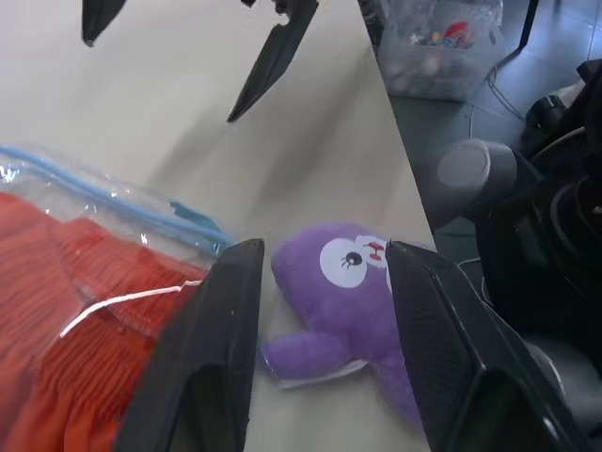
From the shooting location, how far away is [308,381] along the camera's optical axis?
0.608ft

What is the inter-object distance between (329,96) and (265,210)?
12.1 cm

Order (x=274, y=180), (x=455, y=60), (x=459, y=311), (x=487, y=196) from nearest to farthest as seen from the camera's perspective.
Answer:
(x=459, y=311) → (x=274, y=180) → (x=487, y=196) → (x=455, y=60)

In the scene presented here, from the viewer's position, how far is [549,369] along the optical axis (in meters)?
0.31

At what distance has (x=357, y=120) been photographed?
292mm

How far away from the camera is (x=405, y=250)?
92mm

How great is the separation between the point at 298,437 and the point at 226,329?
14.5 centimetres

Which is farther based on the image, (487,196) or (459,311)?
(487,196)

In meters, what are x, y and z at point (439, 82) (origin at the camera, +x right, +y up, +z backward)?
(0.447, 0.469, -1.190)

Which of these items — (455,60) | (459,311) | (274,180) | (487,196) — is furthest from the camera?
(455,60)

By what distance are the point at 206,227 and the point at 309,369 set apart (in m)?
0.11

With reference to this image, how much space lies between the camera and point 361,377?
19.1cm

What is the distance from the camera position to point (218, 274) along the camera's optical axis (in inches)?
3.01

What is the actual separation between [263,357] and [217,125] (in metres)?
0.18

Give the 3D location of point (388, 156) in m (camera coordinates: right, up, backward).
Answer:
(0.065, 0.053, -0.276)

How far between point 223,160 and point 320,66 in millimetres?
129

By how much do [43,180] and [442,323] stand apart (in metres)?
0.27

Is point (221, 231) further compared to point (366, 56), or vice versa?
point (366, 56)

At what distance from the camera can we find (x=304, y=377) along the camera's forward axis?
181 millimetres

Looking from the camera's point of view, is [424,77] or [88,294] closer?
[88,294]

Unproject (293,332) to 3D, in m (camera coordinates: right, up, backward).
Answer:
(-0.004, -0.057, -0.199)

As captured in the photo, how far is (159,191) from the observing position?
249mm

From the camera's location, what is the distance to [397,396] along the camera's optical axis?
179mm
